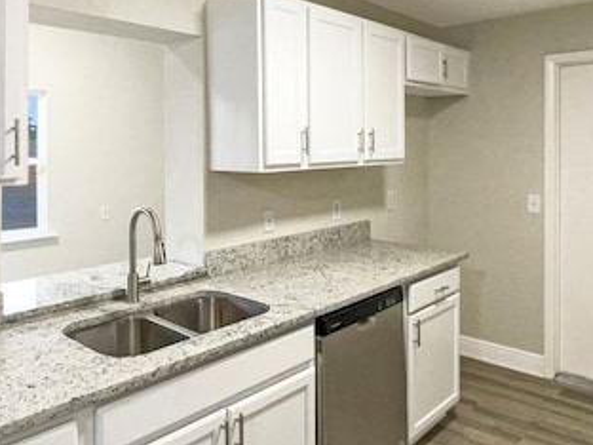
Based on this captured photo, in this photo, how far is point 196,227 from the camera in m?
2.63

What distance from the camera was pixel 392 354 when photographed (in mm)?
2537

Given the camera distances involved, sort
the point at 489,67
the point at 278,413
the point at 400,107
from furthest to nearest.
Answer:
1. the point at 489,67
2. the point at 400,107
3. the point at 278,413

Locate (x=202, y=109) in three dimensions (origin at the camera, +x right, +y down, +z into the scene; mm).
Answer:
(-434, -514, 2591)

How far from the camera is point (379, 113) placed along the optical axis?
3.12 m

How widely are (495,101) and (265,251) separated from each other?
2.09 m

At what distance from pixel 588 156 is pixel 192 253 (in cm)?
260

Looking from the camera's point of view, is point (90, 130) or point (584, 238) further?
point (90, 130)

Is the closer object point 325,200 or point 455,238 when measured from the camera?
point 325,200

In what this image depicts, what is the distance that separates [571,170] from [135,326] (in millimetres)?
2982

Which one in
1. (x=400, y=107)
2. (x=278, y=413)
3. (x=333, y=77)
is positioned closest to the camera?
(x=278, y=413)

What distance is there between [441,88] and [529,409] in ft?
6.68

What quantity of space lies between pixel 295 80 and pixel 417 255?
3.91 feet

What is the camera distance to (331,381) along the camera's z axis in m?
2.18

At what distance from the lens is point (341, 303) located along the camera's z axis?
2198 millimetres

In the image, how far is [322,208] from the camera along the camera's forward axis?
3.36m

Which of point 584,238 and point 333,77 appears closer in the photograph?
point 333,77

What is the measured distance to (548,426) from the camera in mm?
3191

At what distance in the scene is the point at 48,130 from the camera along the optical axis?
4.28 meters

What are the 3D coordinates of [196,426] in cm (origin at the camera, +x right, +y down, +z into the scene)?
(-29, 60, 164)

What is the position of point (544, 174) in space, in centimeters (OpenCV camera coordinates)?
(159, -31, 377)

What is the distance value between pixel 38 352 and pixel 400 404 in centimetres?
162

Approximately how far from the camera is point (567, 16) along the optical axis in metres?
3.65
